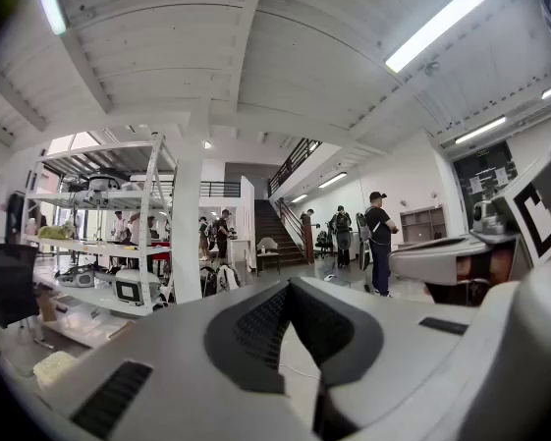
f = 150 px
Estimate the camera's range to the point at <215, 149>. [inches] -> About 240.3 inches.
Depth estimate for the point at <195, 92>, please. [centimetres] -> About 126.8 centimetres.
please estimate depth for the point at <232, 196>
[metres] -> About 6.327 metres.
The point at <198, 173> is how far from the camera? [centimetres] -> About 142.3 centimetres.
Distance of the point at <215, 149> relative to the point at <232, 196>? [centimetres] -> About 234.4 centimetres.
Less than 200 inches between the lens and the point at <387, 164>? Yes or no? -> Yes.
